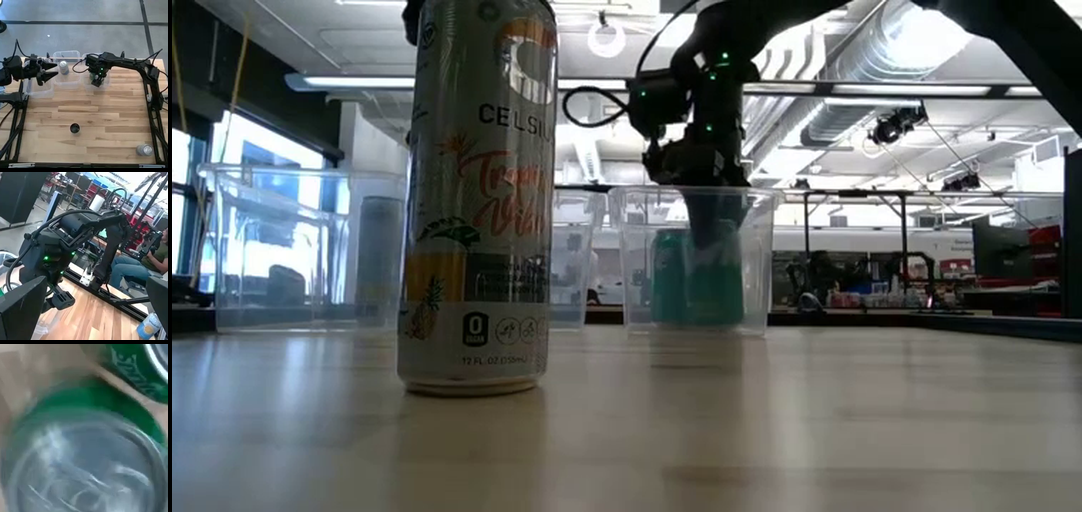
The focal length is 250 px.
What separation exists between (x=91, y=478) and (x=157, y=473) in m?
0.02

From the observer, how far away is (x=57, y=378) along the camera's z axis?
0.19 metres

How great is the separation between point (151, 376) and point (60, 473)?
42 mm

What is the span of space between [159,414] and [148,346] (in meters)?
0.15

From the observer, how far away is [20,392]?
0.629 feet

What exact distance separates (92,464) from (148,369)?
0.04m

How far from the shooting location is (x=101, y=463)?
8.5cm

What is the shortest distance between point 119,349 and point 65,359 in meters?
0.11

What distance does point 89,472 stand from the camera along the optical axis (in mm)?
85

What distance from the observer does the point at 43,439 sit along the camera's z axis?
0.08 meters

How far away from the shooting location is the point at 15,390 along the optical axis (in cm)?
19.1

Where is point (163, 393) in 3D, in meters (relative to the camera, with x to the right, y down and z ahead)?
(0.024, -0.011, 0.080)

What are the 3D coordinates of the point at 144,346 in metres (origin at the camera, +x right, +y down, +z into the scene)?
(0.017, -0.023, 0.071)

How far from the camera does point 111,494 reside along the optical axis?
8.8 centimetres

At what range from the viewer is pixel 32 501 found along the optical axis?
0.286 feet

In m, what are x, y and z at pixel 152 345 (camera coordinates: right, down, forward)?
(0.019, -0.023, 0.071)

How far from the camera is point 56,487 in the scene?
3.38 inches

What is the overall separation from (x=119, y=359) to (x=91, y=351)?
0.11 m
